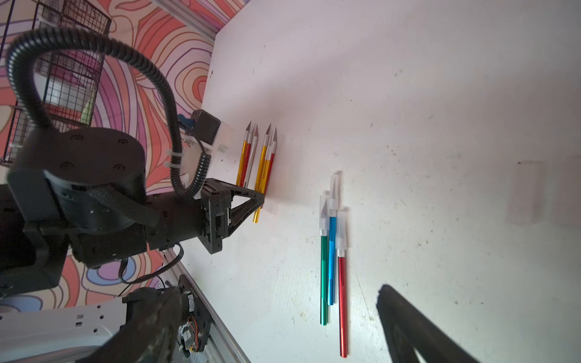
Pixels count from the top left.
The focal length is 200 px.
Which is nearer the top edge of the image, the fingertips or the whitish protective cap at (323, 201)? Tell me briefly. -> The whitish protective cap at (323, 201) is nearer the top of the image than the fingertips.
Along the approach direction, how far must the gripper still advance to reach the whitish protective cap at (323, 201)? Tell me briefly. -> 16.2cm along the approach axis.
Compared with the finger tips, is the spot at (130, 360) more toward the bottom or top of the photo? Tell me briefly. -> The spot at (130, 360) is closer to the bottom edge than the finger tips.
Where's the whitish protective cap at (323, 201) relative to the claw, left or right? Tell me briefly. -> That's right.
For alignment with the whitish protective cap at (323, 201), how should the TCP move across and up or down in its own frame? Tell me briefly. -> It's 5.4cm to the right and 5.0cm down.
